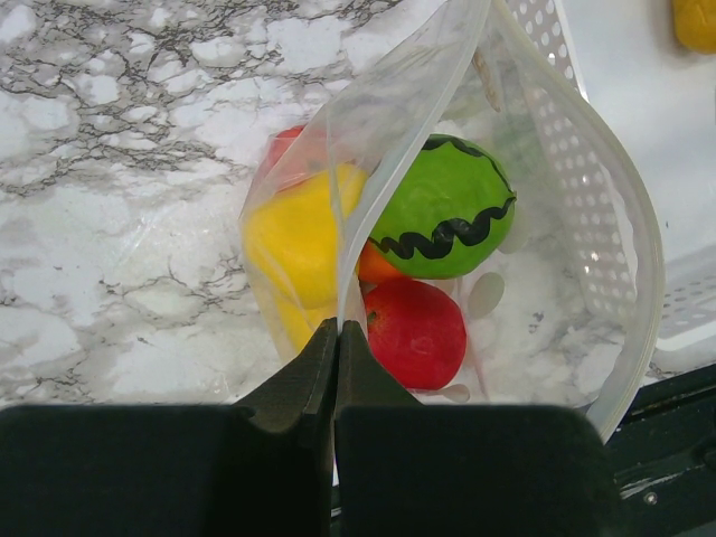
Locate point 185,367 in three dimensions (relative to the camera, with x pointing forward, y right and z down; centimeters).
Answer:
(35.3, -14.3, 7.6)

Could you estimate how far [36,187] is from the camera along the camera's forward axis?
32.8 cm

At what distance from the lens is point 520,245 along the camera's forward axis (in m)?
0.38

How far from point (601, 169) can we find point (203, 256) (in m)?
0.30

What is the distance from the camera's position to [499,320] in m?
0.38

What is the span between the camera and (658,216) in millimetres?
385

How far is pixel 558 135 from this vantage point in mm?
332

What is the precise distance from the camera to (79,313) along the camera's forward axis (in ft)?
1.12

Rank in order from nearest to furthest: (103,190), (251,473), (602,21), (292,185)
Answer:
1. (251,473)
2. (292,185)
3. (103,190)
4. (602,21)

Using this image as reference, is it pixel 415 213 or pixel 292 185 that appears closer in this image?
pixel 415 213

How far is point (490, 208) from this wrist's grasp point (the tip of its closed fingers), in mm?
108

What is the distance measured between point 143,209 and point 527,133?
1.040ft

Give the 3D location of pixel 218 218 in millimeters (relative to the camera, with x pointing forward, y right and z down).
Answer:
(345, -113, -44)

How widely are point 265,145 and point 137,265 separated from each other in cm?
13.8

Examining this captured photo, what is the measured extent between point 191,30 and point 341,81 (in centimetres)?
11.9

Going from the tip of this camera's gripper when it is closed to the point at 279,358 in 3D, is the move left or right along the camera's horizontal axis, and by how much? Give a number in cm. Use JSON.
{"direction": "left", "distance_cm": 6.1}

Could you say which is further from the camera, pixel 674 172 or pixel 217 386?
pixel 674 172

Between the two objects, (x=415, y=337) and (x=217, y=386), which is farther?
(x=217, y=386)

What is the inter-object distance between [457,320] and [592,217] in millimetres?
141

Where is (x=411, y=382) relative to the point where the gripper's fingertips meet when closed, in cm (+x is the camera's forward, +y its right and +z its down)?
(12.3, 3.7, 4.8)

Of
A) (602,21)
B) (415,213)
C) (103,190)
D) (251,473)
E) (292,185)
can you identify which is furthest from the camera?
(602,21)

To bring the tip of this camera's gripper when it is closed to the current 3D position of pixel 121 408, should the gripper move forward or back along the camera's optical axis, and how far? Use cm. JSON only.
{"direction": "back", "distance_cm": 11.6}

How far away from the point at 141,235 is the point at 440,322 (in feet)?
0.78

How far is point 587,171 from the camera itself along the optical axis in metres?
0.31

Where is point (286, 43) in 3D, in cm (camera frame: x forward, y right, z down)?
(33.9, -5.8, -18.0)

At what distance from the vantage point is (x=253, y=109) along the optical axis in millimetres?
341

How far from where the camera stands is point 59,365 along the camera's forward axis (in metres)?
0.34
